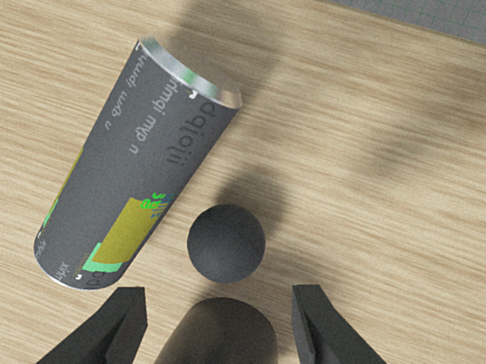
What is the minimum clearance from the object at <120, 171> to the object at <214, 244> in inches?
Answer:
0.6 in
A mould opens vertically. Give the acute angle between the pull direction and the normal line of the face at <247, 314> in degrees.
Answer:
83°
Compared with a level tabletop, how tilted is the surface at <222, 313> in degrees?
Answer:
84°
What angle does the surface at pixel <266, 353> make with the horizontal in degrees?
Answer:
86°
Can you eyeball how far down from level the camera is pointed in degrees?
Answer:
68°
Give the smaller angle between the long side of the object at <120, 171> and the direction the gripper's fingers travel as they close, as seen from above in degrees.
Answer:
54°
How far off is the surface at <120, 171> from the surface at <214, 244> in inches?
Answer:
2.2 in
